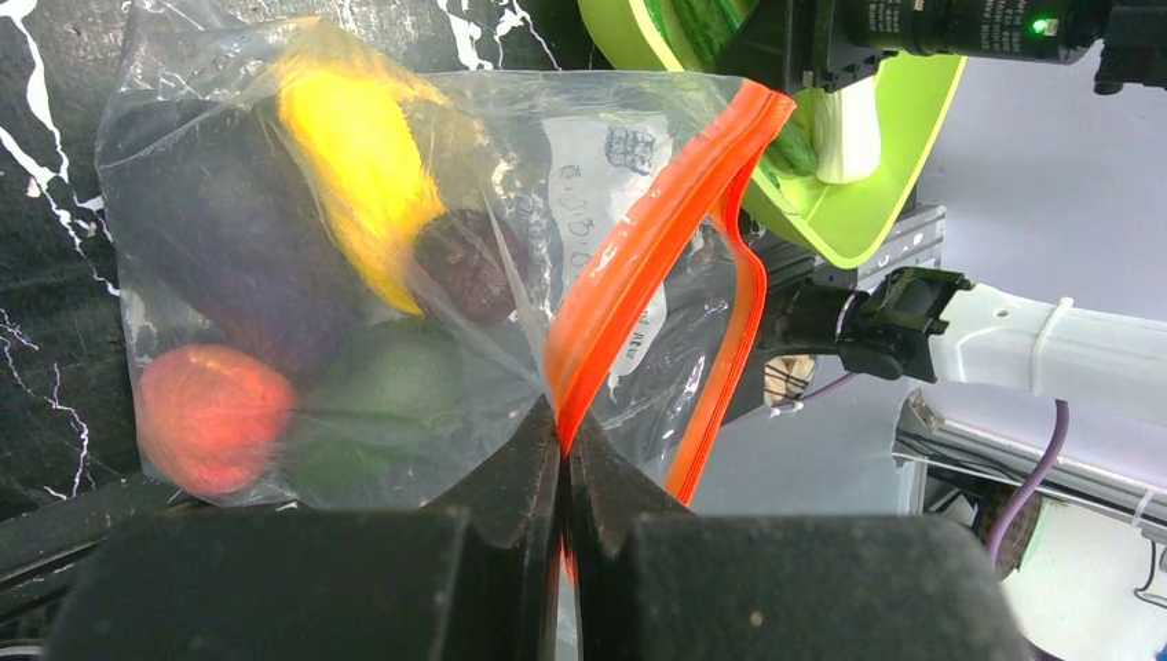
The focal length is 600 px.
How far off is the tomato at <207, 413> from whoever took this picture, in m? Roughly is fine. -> 0.27 m.
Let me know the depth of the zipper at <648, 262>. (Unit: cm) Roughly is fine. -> 12 cm.
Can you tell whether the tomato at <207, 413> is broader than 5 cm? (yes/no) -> Yes.
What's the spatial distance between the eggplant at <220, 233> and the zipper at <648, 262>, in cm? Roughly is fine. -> 23 cm.
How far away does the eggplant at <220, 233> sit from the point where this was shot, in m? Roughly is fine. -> 0.27 m.
